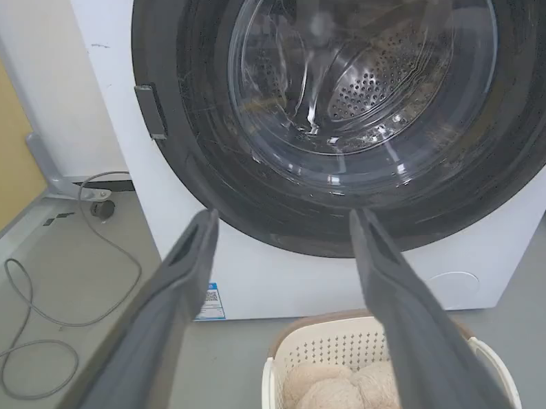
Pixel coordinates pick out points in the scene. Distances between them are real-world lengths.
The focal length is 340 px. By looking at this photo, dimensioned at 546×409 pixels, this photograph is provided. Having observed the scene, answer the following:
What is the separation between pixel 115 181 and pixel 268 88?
2.776 ft

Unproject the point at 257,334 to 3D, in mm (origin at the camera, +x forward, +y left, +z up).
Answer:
(671, 31, -258)

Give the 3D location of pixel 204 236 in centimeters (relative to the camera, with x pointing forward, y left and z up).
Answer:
(9.2, 1.9, -0.9)

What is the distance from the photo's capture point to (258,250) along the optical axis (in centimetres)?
55.0

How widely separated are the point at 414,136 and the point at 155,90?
0.34 meters

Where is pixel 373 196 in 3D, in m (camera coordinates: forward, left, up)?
(0.467, -0.141, 0.010)

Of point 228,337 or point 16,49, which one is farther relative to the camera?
point 16,49

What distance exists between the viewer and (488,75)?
1.257 feet

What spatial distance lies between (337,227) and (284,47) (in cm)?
24.8

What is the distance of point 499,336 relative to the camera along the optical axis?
0.61 m

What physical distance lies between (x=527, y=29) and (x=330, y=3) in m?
0.21

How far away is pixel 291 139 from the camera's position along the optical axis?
0.47 m

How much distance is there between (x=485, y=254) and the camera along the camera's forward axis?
54.0cm

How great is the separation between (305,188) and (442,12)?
270mm

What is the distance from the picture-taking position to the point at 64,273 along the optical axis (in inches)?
34.33

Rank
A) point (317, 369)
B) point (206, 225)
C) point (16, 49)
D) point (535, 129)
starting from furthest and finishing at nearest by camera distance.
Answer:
point (16, 49)
point (317, 369)
point (535, 129)
point (206, 225)

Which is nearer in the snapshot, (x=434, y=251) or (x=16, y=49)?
(x=434, y=251)

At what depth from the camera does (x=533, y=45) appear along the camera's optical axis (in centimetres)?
32.6

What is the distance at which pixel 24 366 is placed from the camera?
672 mm

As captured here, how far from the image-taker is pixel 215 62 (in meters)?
0.39

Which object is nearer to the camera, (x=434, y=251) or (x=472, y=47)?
(x=472, y=47)

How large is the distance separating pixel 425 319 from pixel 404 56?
426mm

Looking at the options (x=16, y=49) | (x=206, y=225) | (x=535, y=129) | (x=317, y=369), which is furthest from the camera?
(x=16, y=49)
